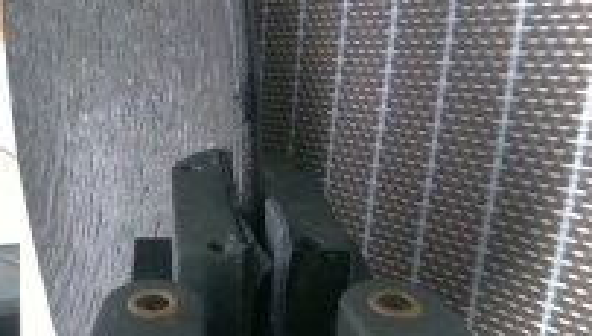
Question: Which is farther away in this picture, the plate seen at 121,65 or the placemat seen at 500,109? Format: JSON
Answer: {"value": "plate"}

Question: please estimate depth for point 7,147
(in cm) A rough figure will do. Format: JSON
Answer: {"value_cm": 237}

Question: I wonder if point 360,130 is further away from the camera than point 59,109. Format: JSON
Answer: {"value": false}

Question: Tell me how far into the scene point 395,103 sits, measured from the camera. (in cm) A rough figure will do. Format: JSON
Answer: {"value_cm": 13}

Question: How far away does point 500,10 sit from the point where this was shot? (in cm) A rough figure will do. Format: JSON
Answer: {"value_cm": 12}

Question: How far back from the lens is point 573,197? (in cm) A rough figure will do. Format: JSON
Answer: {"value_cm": 11}

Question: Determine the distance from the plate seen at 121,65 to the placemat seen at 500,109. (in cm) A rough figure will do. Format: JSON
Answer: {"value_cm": 12}

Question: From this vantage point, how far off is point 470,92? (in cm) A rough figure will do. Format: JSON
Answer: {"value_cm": 12}

